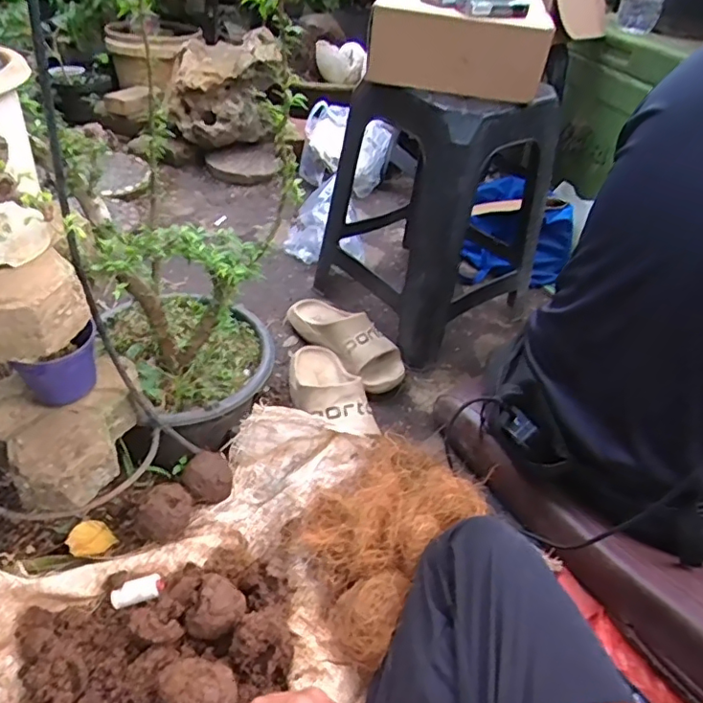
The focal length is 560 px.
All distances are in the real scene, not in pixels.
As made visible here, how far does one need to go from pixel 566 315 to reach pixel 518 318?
0.48 metres

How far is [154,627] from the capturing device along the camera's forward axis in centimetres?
57.6

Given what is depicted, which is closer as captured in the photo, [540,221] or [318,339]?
[318,339]

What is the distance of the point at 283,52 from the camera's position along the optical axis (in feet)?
5.95

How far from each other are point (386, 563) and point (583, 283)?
40.3 cm

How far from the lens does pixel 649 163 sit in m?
0.58

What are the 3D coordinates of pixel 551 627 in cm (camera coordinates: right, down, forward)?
(18.3, 25.3, 51.4)

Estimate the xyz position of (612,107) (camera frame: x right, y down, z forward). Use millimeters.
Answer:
(566, -529, 1219)

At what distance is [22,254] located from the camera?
0.51 m

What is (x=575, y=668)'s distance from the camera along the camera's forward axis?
492 mm

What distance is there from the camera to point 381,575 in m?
0.62

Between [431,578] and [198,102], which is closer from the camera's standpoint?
[431,578]

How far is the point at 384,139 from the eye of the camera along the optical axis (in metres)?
1.65

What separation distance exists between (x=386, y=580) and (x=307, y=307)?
24.55 inches

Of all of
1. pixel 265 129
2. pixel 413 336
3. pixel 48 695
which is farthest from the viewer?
pixel 265 129

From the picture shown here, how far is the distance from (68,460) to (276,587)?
267 mm

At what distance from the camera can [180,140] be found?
5.457 ft

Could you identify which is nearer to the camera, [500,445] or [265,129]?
[500,445]

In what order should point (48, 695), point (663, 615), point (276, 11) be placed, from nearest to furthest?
point (48, 695), point (663, 615), point (276, 11)

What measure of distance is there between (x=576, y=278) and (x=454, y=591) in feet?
1.26

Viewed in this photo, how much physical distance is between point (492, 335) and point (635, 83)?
0.61 meters

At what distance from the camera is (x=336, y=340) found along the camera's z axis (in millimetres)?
1034

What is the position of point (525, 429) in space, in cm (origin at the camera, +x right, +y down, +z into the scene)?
(22.6, 10.1, 72.9)
